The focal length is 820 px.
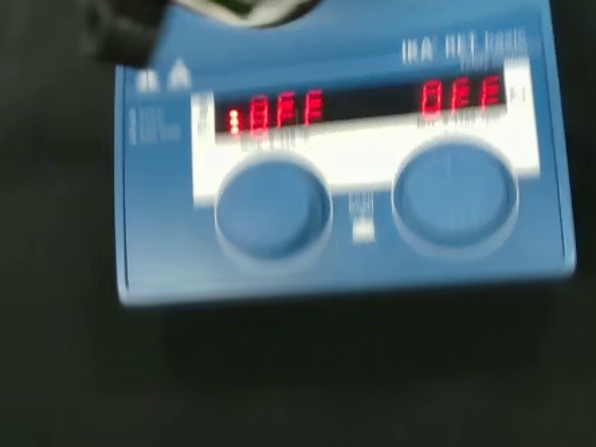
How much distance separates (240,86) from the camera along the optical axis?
0.296 metres

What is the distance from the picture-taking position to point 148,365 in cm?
29.9

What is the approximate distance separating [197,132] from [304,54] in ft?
0.155

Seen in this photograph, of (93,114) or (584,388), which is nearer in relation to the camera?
(584,388)

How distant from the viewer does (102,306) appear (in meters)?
0.314

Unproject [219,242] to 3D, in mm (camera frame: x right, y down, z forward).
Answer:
(-27, 6, 278)

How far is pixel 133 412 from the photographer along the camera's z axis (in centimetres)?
29.2

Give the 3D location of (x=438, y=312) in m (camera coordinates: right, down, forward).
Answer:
(0.050, 0.032, 0.290)

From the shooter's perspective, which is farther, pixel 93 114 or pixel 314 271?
pixel 93 114

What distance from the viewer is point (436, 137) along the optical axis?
0.276 meters

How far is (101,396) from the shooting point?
0.973 ft

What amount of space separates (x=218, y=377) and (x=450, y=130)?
0.119 m

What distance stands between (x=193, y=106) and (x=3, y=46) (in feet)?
0.487

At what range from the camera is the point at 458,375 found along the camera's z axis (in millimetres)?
278

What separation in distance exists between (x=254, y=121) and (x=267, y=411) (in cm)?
10.2

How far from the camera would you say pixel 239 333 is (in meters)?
0.299

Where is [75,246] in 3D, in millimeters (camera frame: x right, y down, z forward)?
(-89, 9, 330)

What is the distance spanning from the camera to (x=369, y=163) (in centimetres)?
27.7

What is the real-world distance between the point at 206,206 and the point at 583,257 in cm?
13.4

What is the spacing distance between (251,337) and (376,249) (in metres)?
0.062
